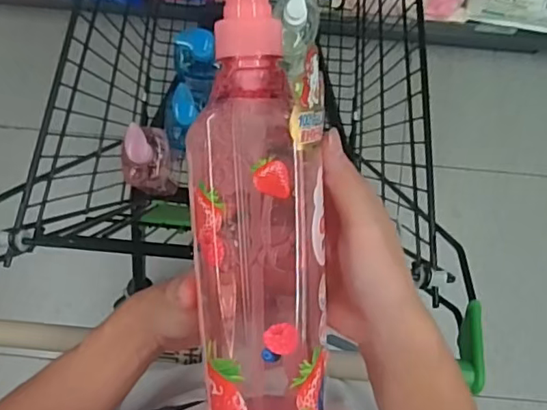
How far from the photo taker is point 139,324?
38.6 centimetres

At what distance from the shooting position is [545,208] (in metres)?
1.488

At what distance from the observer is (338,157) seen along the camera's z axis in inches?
12.06

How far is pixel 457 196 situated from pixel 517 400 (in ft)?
1.919

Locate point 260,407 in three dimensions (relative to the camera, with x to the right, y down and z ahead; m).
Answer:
(-0.008, 0.136, 0.348)

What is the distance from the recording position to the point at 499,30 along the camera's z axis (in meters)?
1.458

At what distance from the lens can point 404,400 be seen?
34.5cm

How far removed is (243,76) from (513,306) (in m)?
1.442

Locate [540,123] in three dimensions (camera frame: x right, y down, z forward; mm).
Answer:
(748, -213, 1603)

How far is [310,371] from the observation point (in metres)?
0.287

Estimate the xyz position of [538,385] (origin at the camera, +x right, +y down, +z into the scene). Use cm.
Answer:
(74.8, 51.6, 149.7)

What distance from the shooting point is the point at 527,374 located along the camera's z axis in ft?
4.943

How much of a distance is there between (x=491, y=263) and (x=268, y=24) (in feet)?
4.540

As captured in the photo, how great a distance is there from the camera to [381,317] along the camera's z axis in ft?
1.070

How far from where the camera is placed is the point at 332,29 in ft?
3.665
